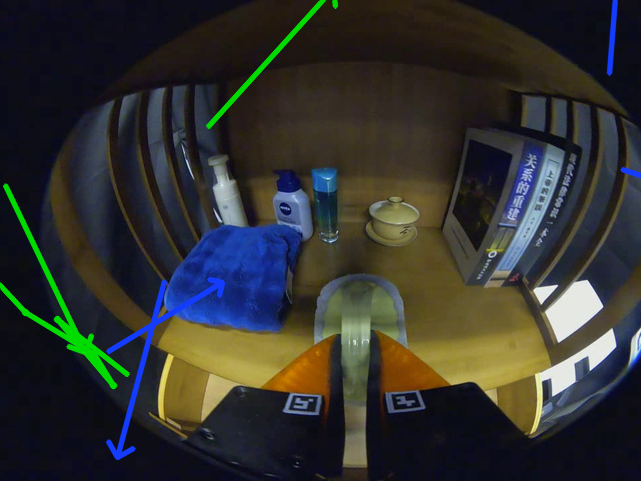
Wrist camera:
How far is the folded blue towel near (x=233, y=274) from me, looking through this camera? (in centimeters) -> 24.7
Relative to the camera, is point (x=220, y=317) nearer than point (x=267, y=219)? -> Yes.
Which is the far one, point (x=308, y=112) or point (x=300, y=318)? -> point (x=308, y=112)
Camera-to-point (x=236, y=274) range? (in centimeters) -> 24.6
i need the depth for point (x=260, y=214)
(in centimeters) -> 48.2
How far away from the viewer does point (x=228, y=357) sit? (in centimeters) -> 20.1
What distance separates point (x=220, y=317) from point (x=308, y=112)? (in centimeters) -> 37.9
